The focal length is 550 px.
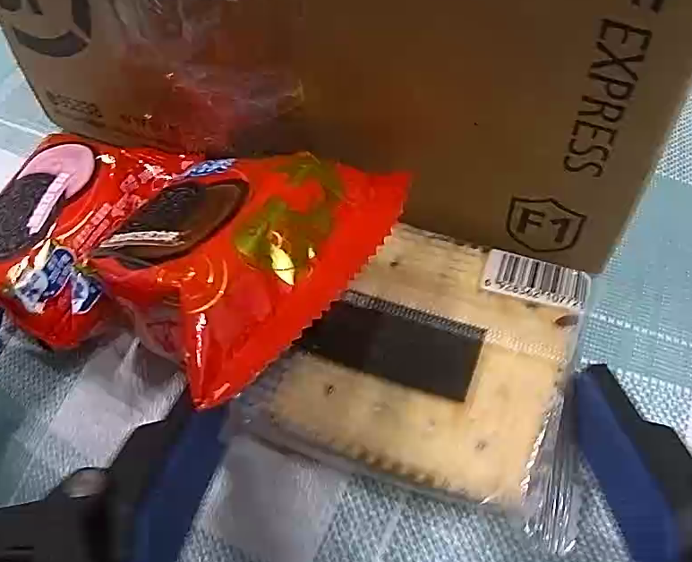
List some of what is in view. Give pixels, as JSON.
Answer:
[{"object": "clear-wrapped cracker pack", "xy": [431, 403]}]

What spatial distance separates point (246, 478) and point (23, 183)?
0.119 m

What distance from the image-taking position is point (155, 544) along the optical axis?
0.250 feet

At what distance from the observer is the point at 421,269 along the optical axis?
0.494 feet

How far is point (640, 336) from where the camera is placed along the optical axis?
0.151 metres

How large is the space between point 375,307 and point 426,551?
6.6 cm

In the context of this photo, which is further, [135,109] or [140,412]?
[135,109]

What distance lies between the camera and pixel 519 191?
137 mm

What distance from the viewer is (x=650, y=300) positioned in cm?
15.7

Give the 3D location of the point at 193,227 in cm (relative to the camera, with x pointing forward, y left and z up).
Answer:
(11.9, 3.4, 1.1)

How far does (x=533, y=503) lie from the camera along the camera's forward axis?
13.0cm

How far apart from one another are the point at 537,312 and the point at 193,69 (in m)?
0.119

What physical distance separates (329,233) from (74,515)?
7.8cm

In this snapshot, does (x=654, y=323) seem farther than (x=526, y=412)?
Yes

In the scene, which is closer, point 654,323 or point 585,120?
point 585,120

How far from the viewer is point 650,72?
0.303ft

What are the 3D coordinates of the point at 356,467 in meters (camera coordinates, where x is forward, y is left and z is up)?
(0.137, -0.002, -0.048)

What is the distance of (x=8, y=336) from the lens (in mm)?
174
